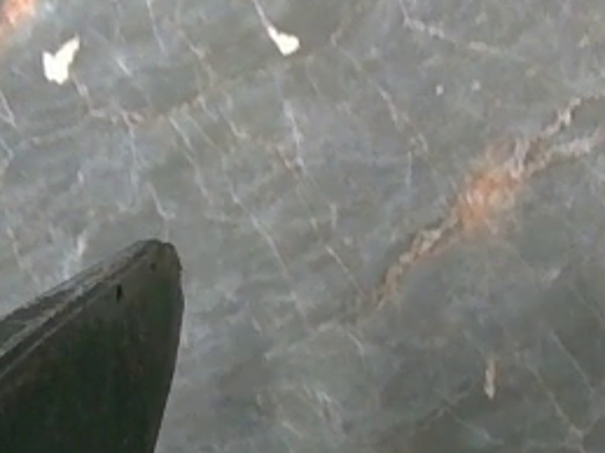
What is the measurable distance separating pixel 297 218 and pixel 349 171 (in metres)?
0.014

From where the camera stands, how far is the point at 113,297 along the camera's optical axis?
127 mm

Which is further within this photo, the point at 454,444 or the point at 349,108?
the point at 349,108

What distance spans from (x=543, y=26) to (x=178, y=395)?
0.107 m

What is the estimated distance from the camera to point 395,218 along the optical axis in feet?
0.666

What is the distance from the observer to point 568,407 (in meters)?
0.185

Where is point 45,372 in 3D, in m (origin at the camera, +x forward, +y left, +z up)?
(0.109, 0.025, -0.014)

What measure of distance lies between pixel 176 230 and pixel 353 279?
0.121 ft

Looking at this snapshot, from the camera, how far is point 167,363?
14.8 cm

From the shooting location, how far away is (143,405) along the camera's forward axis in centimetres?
13.9

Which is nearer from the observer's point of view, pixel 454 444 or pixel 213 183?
pixel 454 444

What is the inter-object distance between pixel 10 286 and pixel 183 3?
0.229ft

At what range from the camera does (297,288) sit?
0.200m

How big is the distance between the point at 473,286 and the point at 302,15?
0.238 ft

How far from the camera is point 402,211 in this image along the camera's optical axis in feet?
0.667

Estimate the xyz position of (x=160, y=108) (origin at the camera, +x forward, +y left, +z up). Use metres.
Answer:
(0.219, 0.029, 0.025)

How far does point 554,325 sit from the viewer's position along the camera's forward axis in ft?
0.625

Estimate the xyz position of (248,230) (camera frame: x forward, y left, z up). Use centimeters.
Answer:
(20.6, 1.0, 0.0)

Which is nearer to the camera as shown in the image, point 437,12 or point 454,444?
point 454,444

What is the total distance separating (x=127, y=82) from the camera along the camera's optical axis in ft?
0.728
